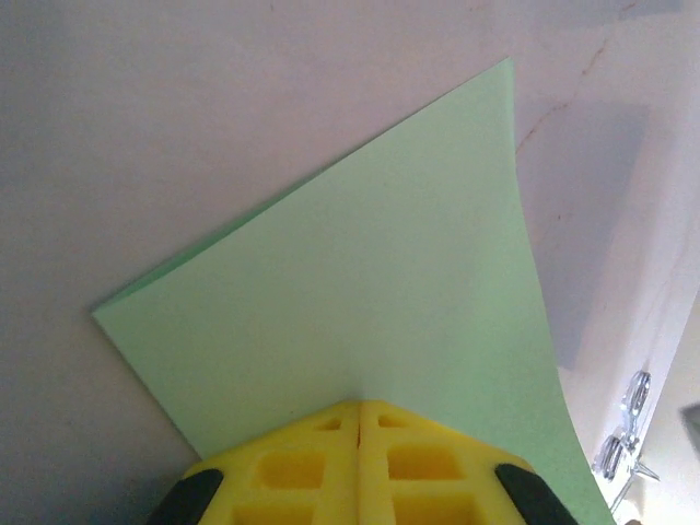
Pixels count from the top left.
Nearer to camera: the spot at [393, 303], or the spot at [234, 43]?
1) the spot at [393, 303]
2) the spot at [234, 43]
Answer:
2)
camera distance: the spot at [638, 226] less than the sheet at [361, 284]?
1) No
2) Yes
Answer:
1)
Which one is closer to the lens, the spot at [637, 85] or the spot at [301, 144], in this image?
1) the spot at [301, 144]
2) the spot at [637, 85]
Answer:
1)
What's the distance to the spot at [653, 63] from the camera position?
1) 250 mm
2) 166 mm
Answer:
2)
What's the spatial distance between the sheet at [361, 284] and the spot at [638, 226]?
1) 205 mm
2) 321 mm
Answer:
1)
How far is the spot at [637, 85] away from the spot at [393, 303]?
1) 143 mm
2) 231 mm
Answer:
1)
